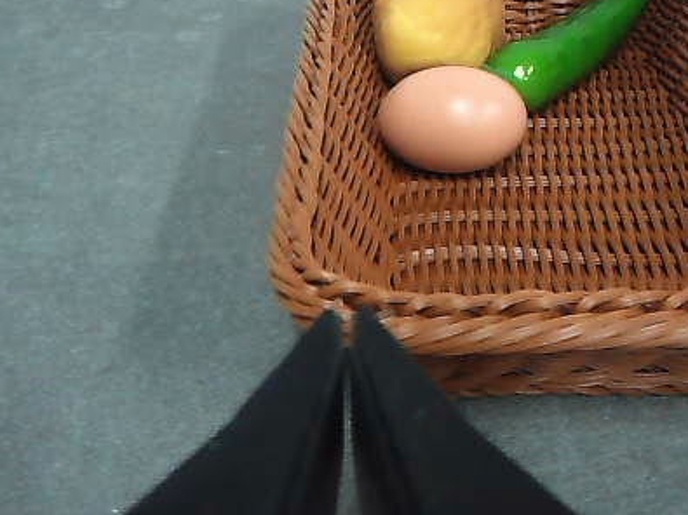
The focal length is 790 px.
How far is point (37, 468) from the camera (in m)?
0.237
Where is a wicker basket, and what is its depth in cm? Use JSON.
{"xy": [680, 235], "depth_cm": 29.1}
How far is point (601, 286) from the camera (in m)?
0.272
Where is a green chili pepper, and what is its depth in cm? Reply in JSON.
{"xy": [549, 61], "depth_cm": 34.9}
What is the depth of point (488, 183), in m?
0.323
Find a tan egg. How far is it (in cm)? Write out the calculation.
Location: (451, 119)
Endpoints: (378, 120), (526, 120)
Size in pixels = 526 - 378 = 148 px
True size ≈ 5.9 cm
Distance from the camera = focal length × true size / size in pixels = 790 × 5.9 / 148 = 31.5 cm
